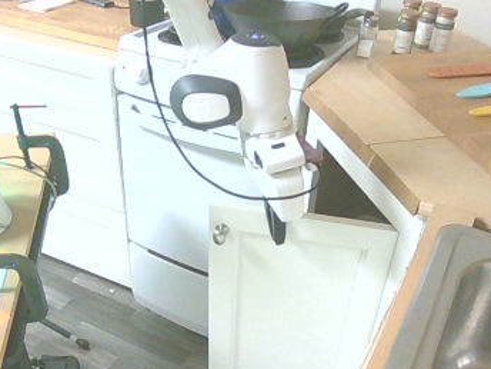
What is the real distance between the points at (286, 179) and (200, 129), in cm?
14.5
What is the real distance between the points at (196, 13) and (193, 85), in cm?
13.9
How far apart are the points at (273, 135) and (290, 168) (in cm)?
5.6
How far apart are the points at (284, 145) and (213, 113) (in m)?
0.11
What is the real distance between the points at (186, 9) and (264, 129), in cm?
21.5
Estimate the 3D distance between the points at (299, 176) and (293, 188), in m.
0.02
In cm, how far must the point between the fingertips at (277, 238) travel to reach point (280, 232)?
2.0
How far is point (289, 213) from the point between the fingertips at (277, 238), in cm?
14.6
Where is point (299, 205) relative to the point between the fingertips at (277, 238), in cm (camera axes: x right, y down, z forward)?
2.2, -4.9, -14.4
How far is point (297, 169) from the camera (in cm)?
82.6
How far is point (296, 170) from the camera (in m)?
0.82
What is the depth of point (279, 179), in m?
0.82
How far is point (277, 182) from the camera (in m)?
0.82
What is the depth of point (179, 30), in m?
0.86
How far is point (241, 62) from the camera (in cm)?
78.1
